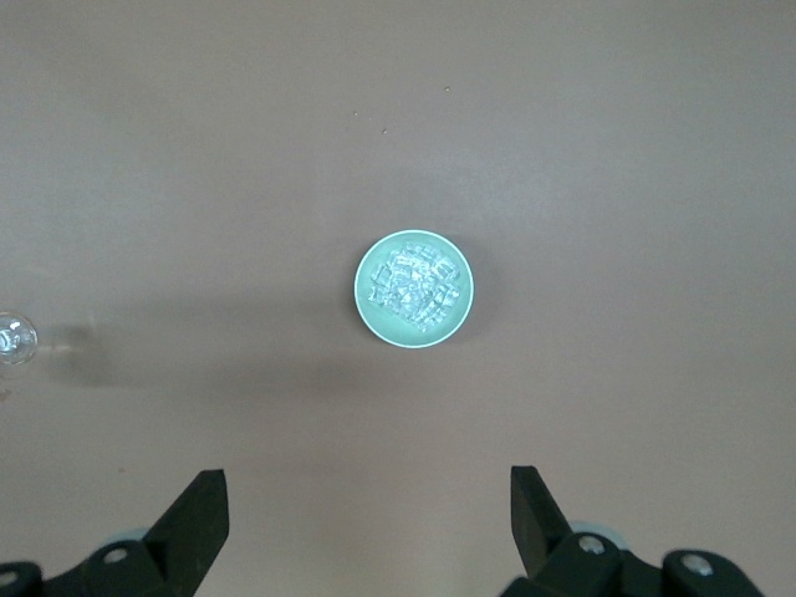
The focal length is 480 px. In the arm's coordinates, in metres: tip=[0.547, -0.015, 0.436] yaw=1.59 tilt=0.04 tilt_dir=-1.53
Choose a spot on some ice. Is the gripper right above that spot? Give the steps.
Ice: pixel (416, 287)
Where the gripper would land: (402, 310)
Gap right in the image ≈ 0.016 m
Gap up in the image ≈ 0.026 m
Image right, in the arm's axes = (cos(yaw), sin(yaw)) = (cos(1.59), sin(1.59)) = (-0.019, 1.000)
Image up, in the arm's axes = (-sin(yaw), cos(yaw)) = (-1.000, -0.019)
Move = gap right * image right + gap up * image up = 0.016 * (-0.019, 1.000) + 0.026 * (-1.000, -0.019) = (-0.026, 0.016) m
Goal = tip + move = (0.547, -0.015) + (-0.026, 0.016) = (0.521, 0.001) m
Length of the move = sqrt((-0.026)^2 + 0.016^2) = 0.031 m
Lined up (within 0.02 m)? 0.031 >= 0.02, so no
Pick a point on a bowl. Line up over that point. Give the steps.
Bowl: pixel (366, 306)
Where the gripper would land: (402, 310)
Gap right in the image ≈ -0.042 m
Gap up in the image ≈ 0.005 m
Image right, in the arm's axes = (cos(yaw), sin(yaw)) = (cos(1.59), sin(1.59)) = (-0.019, 1.000)
Image up, in the arm's axes = (-sin(yaw), cos(yaw)) = (-1.000, -0.019)
Move = gap right * image right + gap up * image up = -0.042 * (-0.019, 1.000) + 0.005 * (-1.000, -0.019) = (-0.004, -0.042) m
Goal = tip + move = (0.547, -0.015) + (-0.004, -0.042) = (0.543, -0.057) m
Length of the move = sqrt((-0.004)^2 + (-0.042)^2) = 0.042 m
Lined up to begin with (within 0.02 m)? 0.042 >= 0.02, so no
